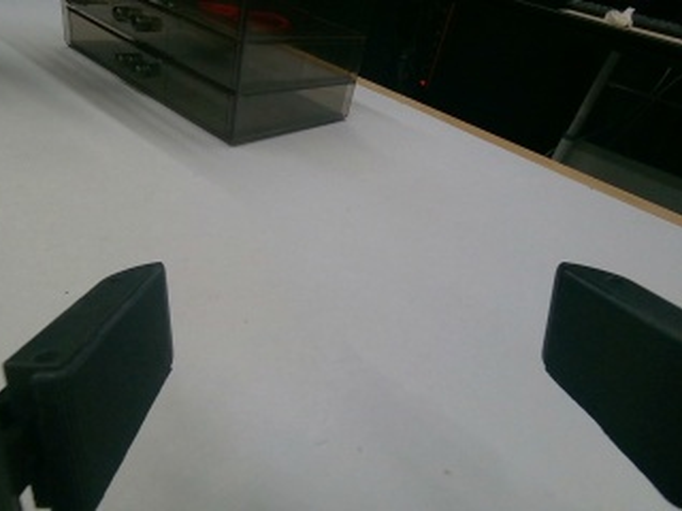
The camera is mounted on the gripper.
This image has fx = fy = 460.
- What's the camera's distance to pixel 212,120 in inches?
- The camera sees pixel 212,120 at a depth of 12.6 inches.
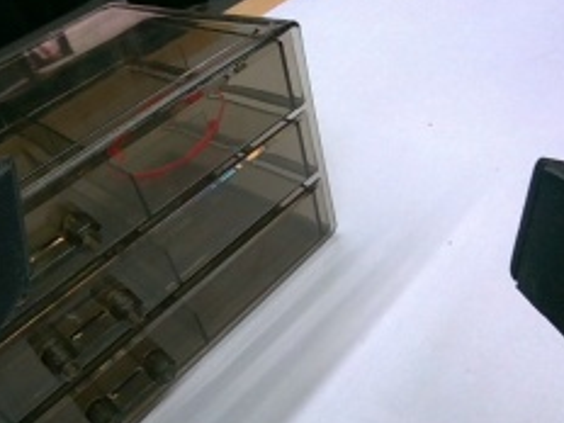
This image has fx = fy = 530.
- What's the camera's distance to pixel 178,15 in inches?
- The camera sees pixel 178,15 at a depth of 9.0 inches.
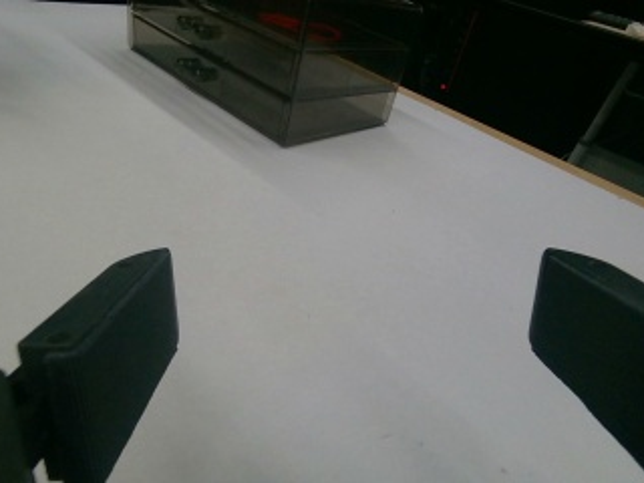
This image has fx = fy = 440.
- What's the camera's distance to pixel 634,182 in inches?
- The camera sees pixel 634,182 at a depth of 58.3 inches.
